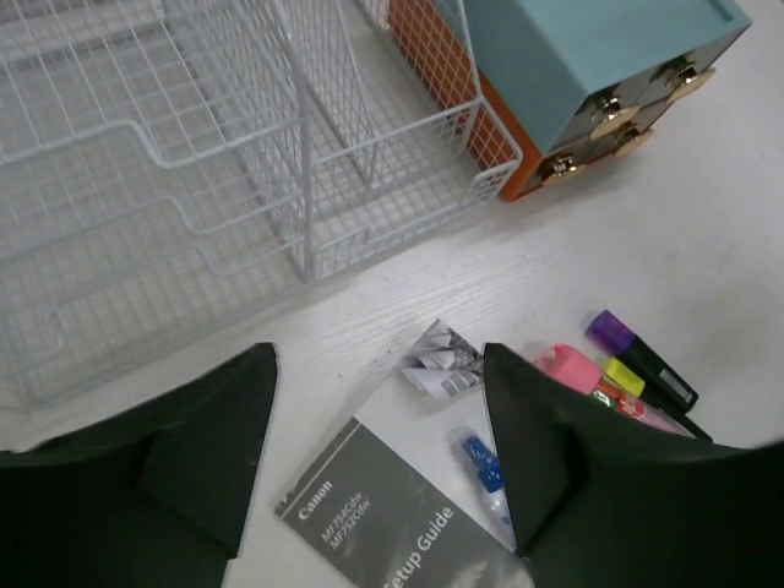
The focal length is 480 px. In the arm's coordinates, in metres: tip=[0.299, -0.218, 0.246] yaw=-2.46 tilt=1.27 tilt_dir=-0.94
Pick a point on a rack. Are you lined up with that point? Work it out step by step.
Rack: pixel (208, 156)
Spot straight below the gripper: (347, 432)
Gap right in the picture: about -0.067 m
Gap up in the picture: about 0.086 m
Picture right, in the arm's axes = (cos(yaw), sin(yaw)) = (cos(-2.46), sin(-2.46)) = (-0.777, -0.630)
Picture up, in the arm's axes = (-sin(yaw), cos(yaw)) = (0.630, -0.777)
Move = gap right * picture right + gap up * picture up = -0.067 * (-0.777, -0.630) + 0.086 * (0.630, -0.777) = (0.106, -0.025) m
New position = tip + move = (0.299, -0.218) + (0.106, -0.025) = (0.405, -0.243) m
Length of the move = sqrt(0.106^2 + (-0.025)^2) = 0.109 m
Lined up (within 0.02 m)? 0.109 >= 0.02, so no
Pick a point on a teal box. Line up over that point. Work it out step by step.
Teal box: pixel (567, 64)
Spot straight below the gripper: (347, 432)
Gap right in the picture: about 0.131 m
Gap up in the picture: about 0.217 m
Picture right, in the arm's axes = (cos(yaw), sin(yaw)) = (cos(-2.46), sin(-2.46)) = (-0.777, -0.630)
Picture up, in the arm's axes = (-sin(yaw), cos(yaw)) = (0.630, -0.777)
Move = gap right * picture right + gap up * picture up = 0.131 * (-0.777, -0.630) + 0.217 * (0.630, -0.777) = (0.035, -0.251) m
New position = tip + move = (0.299, -0.218) + (0.035, -0.251) = (0.334, -0.469) m
Length of the move = sqrt(0.035^2 + (-0.251)^2) = 0.253 m
Lined up before moving (within 0.02 m)? 0.253 >= 0.02, so no
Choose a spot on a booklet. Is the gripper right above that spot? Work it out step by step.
Booklet: pixel (396, 502)
Spot straight below the gripper: (347, 432)
Gap right in the picture: about 0.036 m
Gap up in the picture: about -0.047 m
Picture right, in the arm's axes = (cos(yaw), sin(yaw)) = (cos(-2.46), sin(-2.46)) = (-0.777, -0.630)
Picture up, in the arm's axes = (-sin(yaw), cos(yaw)) = (0.630, -0.777)
Move = gap right * picture right + gap up * picture up = 0.036 * (-0.777, -0.630) + (-0.047) * (0.630, -0.777) = (-0.058, 0.014) m
New position = tip + move = (0.299, -0.218) + (-0.058, 0.014) = (0.241, -0.204) m
Length of the move = sqrt((-0.058)^2 + 0.014^2) = 0.060 m
Lined up (within 0.02 m)? 0.060 >= 0.02, so no
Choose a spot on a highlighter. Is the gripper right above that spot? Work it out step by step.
Highlighter: pixel (608, 331)
Spot straight below the gripper: (347, 432)
Gap right in the picture: about 0.217 m
Gap up in the picture: about 0.083 m
Picture right, in the arm's axes = (cos(yaw), sin(yaw)) = (cos(-2.46), sin(-2.46)) = (-0.777, -0.630)
Picture up, in the arm's axes = (-sin(yaw), cos(yaw)) = (0.630, -0.777)
Move = gap right * picture right + gap up * picture up = 0.217 * (-0.777, -0.630) + 0.083 * (0.630, -0.777) = (-0.116, -0.201) m
New position = tip + move = (0.299, -0.218) + (-0.116, -0.201) = (0.183, -0.419) m
Length of the move = sqrt((-0.116)^2 + (-0.201)^2) = 0.232 m
Lined up (within 0.02 m)? 0.232 >= 0.02, so no
